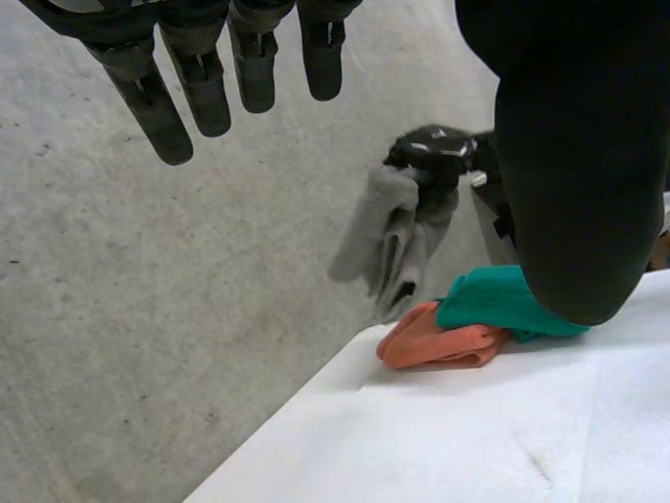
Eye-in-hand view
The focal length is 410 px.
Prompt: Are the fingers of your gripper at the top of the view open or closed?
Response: Open, with fingers extended

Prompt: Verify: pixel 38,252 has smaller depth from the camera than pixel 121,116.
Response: Yes

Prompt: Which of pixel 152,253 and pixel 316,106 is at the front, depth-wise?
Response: Pretty sure it's pixel 152,253.

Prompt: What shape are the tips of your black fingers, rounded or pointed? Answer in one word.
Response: Rounded

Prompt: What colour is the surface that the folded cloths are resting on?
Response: The surface under the folded cloths is white.

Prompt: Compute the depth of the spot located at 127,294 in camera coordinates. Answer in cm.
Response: I'd estimate 64.5 centimetres.

